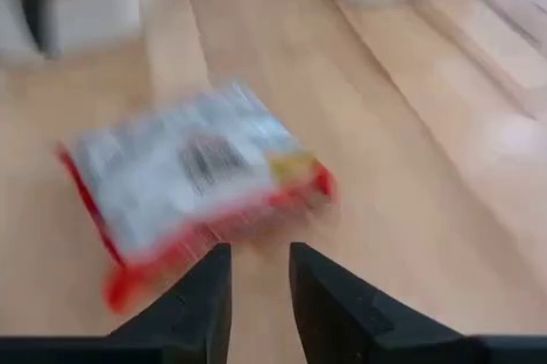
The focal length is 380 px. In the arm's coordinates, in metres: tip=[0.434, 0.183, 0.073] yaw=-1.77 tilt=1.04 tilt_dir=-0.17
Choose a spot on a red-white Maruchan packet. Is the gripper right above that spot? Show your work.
Red-white Maruchan packet: pixel (199, 172)
Spot straight below the gripper: (258, 346)
Offset right in the picture: about -0.026 m
Offset up in the picture: about 0.070 m
Picture right, in the arm's axes = (cos(yaw), sin(yaw)) = (cos(-1.77), sin(-1.77)) = (-0.198, -0.980)
Picture up, in the arm's axes = (-sin(yaw), cos(yaw)) = (0.980, -0.198)
Move = offset right * picture right + offset up * picture up = -0.026 * (-0.198, -0.980) + 0.070 * (0.980, -0.198) = (0.074, 0.012) m
New position = tip + move = (0.434, 0.183) + (0.074, 0.012) = (0.508, 0.195) m
Length of the move = sqrt(0.074^2 + 0.012^2) = 0.075 m
Lined up (within 0.02 m)? 0.075 >= 0.02, so no
